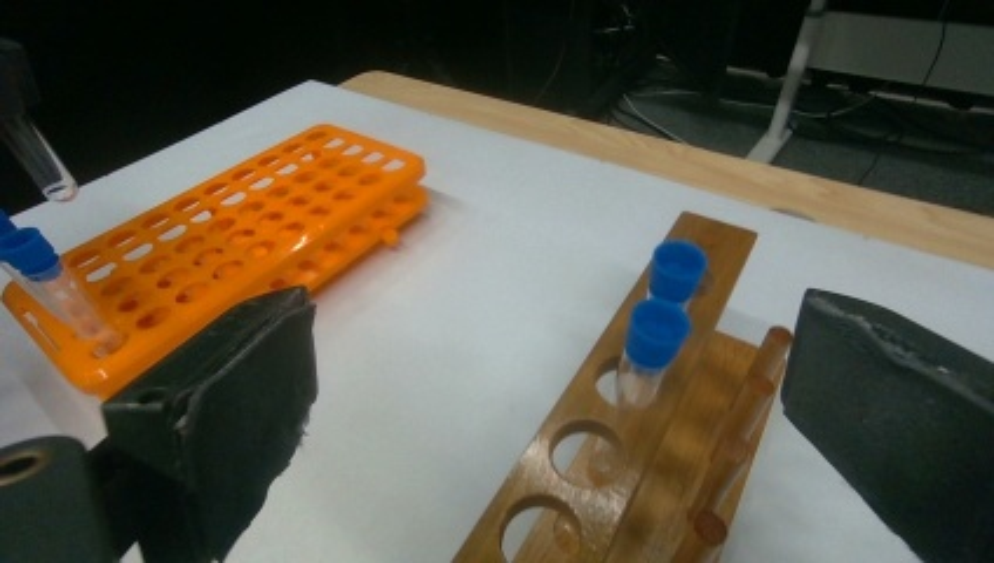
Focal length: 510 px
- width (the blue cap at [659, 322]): 15 mm
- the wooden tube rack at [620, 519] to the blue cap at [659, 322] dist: 57 mm
